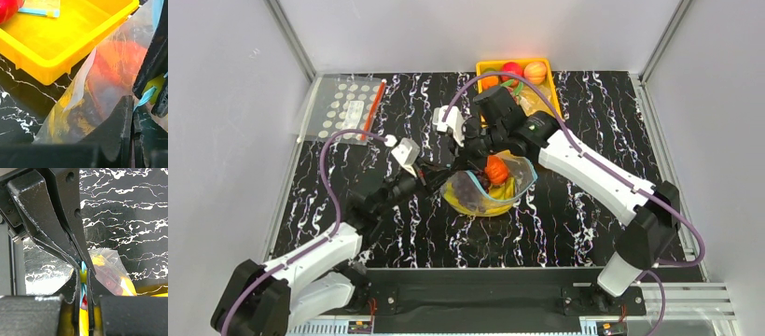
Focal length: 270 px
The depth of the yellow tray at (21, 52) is 36.2cm.
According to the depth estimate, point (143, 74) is 11.6cm from the camera.
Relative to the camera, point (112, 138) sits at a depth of 9.3cm.
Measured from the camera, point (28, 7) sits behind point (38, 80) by 9.2cm.
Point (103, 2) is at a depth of 52.8cm.
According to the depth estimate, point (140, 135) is 9.5cm from the camera.
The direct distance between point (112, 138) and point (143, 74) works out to 3.7cm.
